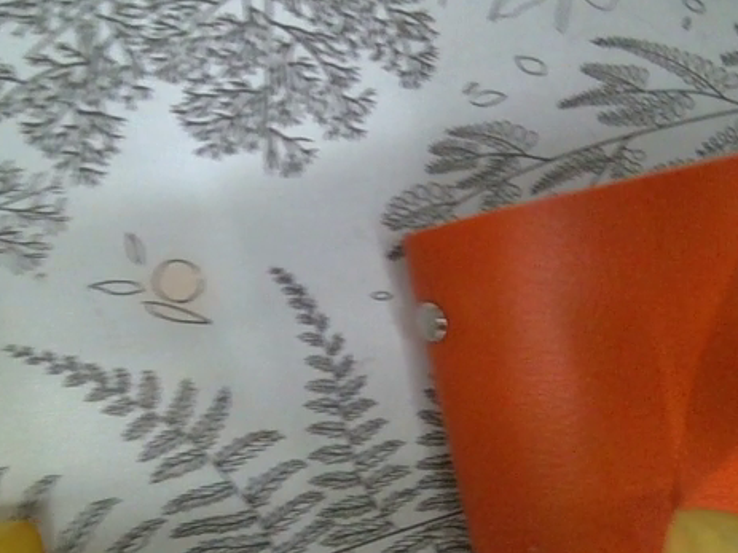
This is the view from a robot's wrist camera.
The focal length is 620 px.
> How far does the camera sit from the spot at (x=273, y=238), in centimeters? Format: JSON
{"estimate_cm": 10.3}
> What's the distance from my viewpoint to the spot at (x=29, y=276), in centimeters? Format: JSON
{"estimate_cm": 9.6}
> Looking at this photo, what's the depth of the spot at (x=522, y=42), in centimeters? Format: JSON
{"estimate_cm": 11.4}
> Length of the straight line joining the spot at (x=273, y=238) and the spot at (x=29, y=276), in centimeters? Format: JSON
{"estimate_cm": 3.9}
> Say the depth of the spot at (x=655, y=243). In centimeters, please. Format: JSON
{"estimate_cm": 9.6}
> Tell me how far it is between the spot at (x=499, y=266) and the spot at (x=655, y=243). In centimeters, please. Format: JSON
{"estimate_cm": 2.4}
